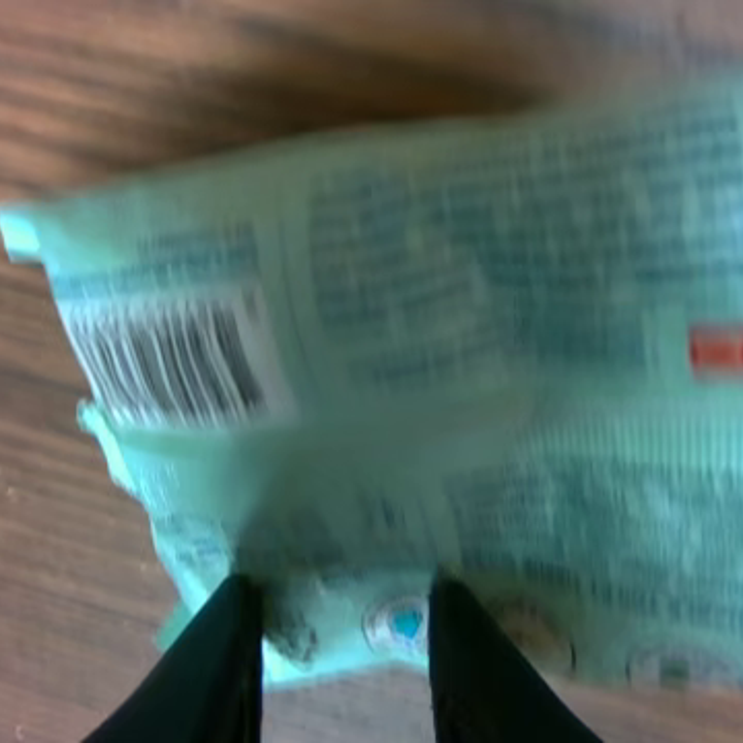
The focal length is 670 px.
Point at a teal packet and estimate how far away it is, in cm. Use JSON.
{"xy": [585, 353], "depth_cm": 8.1}
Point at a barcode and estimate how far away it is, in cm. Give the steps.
Position in the image: (176, 362)
Endpoints: (170, 302), (182, 423)
Size in the image = sqrt((182 - 170)**2 + (423 - 302)**2) = 122 px
True size ~ 1.6 cm
Depth = focal length * true size / size in the image = 670 * 1.6 / 122 = 8.8 cm
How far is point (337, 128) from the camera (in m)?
0.088
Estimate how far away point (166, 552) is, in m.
0.100
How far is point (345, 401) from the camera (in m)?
0.084
